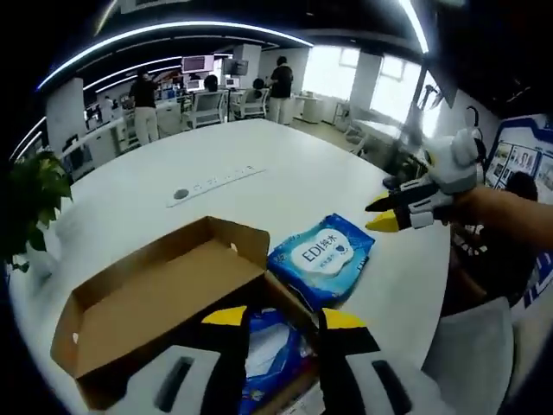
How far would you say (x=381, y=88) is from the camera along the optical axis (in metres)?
2.74

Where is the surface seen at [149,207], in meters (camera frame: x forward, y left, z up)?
(0.339, 0.317, 0.039)

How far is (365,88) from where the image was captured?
9.775 feet

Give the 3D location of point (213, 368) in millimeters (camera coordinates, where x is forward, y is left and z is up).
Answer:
(46, 26, -51)

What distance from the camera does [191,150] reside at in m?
0.57

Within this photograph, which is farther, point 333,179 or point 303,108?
point 303,108

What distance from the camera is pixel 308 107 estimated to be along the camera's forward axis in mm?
3715

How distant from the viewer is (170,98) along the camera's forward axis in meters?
3.25

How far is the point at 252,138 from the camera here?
2.290ft

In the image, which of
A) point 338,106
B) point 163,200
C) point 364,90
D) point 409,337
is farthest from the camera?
point 338,106

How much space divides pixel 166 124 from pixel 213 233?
9.200ft

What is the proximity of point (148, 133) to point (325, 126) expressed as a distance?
12.360 feet

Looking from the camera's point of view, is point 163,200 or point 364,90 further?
point 364,90

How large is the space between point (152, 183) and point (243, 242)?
0.41 metres

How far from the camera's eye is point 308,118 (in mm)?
3891

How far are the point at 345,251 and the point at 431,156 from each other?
0.636ft

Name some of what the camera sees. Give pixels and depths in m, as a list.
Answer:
- open cardboard shoe box (165, 303): 0.149 m

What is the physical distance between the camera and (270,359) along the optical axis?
14.3cm
